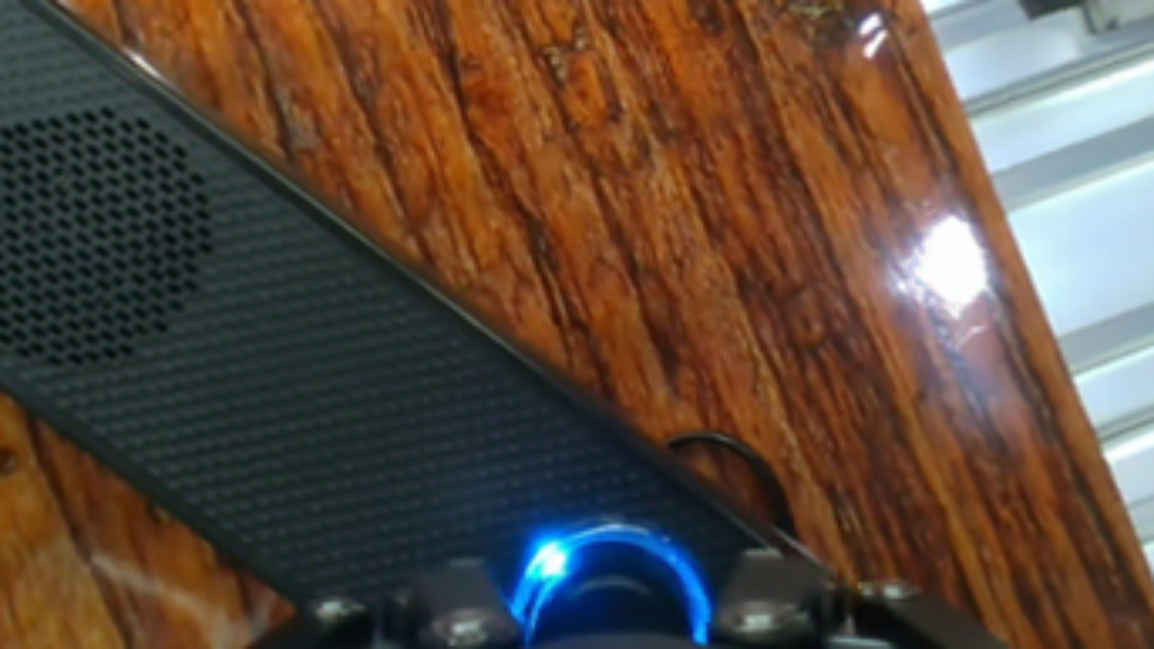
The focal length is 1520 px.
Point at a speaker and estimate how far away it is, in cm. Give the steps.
Location: (89, 243)
Opposite edges: (173, 513), (374, 244)
Apparent size = sqrt((374 - 173)^2 + (513 - 244)^2) = 336 px
Real size ≈ 5.7 cm
Depth = focal length * real size / apparent size = 1520 * 5.7 / 336 = 25.8 cm
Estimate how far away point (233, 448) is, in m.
0.26
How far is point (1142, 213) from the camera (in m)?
0.35
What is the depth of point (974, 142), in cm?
34.8
